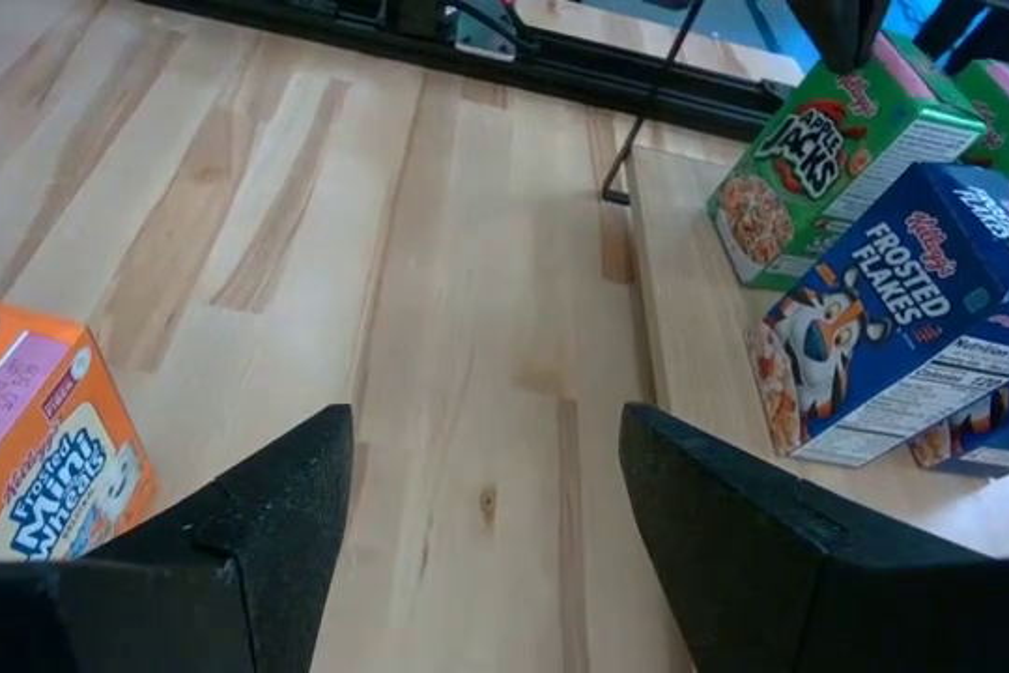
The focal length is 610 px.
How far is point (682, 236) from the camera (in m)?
0.371
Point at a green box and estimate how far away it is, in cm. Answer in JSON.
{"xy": [1002, 86], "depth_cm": 29.3}
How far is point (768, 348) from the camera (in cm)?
30.7
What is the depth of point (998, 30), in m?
0.340
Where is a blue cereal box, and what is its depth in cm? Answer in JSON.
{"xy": [903, 329], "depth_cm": 22.9}
